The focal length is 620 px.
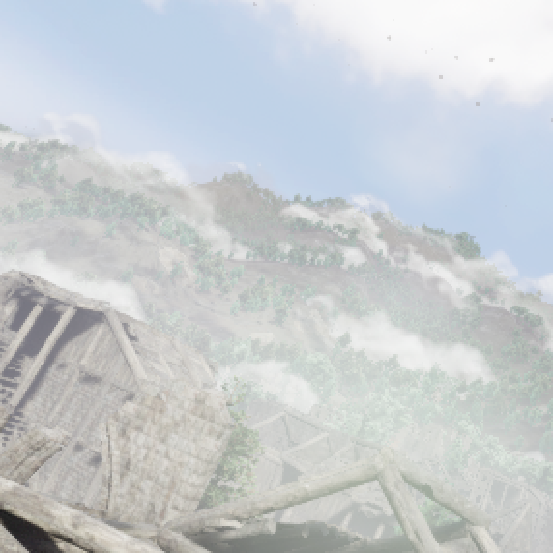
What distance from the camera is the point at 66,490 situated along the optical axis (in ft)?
104

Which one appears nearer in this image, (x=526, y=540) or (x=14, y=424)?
(x=14, y=424)

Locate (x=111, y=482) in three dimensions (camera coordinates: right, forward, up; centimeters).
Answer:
(-372, 1711, -501)

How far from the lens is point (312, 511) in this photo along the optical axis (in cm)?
4314

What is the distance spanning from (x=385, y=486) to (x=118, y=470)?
8.04 metres

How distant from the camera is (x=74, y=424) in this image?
33387 millimetres

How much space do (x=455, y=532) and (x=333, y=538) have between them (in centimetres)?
302

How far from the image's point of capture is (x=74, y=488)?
103 ft

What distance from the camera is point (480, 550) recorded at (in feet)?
48.4

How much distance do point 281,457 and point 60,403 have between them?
17282 millimetres

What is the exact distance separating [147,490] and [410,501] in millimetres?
7730

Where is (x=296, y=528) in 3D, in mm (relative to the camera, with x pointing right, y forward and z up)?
(676, 14245, -5466)

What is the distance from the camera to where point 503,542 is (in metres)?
35.9

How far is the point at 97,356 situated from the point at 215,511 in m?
22.2

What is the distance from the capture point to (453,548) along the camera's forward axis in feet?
50.0

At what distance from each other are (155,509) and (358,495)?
2544 centimetres

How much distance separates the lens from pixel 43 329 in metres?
38.1

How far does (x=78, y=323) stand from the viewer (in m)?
36.7

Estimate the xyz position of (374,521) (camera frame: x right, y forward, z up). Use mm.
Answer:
(6791, 40535, -15554)
